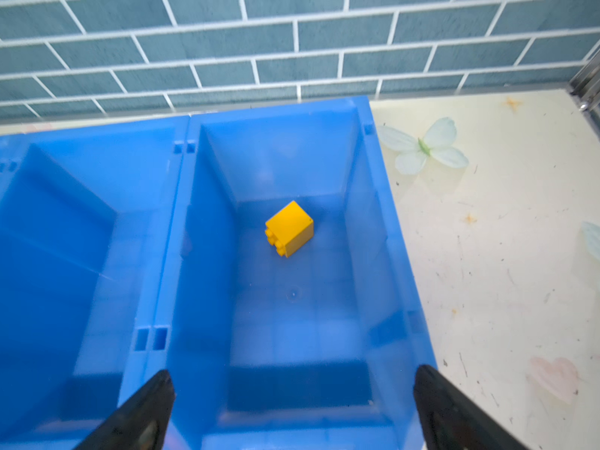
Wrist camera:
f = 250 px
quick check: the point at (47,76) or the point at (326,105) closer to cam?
the point at (326,105)

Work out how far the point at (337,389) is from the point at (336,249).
12.2 centimeters

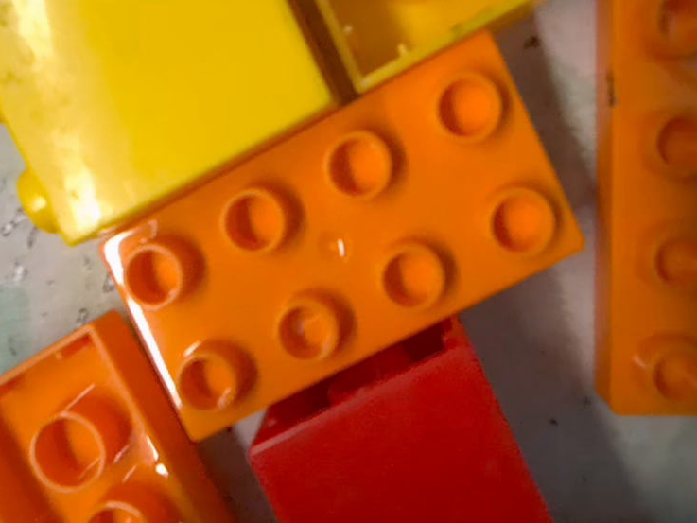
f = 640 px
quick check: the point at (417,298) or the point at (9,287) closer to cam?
the point at (417,298)

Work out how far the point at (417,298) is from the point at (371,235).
1.0 centimeters

